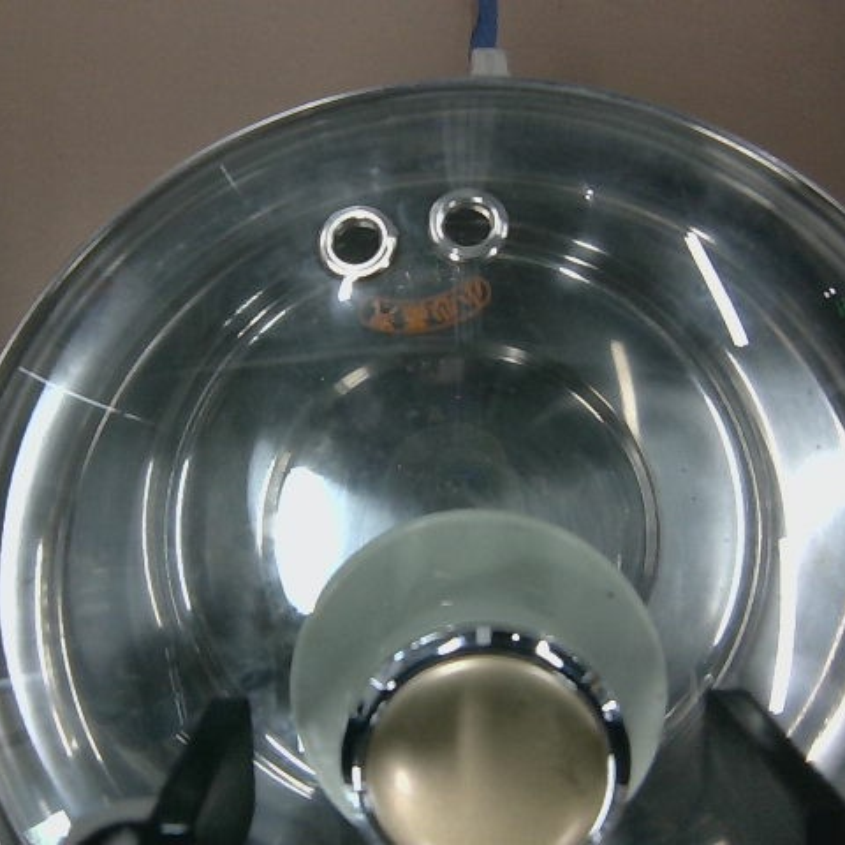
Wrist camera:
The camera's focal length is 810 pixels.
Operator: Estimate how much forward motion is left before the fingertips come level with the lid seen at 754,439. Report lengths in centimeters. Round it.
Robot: 7 cm
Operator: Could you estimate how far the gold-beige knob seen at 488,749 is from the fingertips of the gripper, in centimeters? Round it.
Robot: 4 cm
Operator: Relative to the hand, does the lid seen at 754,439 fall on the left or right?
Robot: Right
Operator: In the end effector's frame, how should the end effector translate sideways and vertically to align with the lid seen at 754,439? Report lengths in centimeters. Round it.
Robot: Right 8 cm, up 5 cm
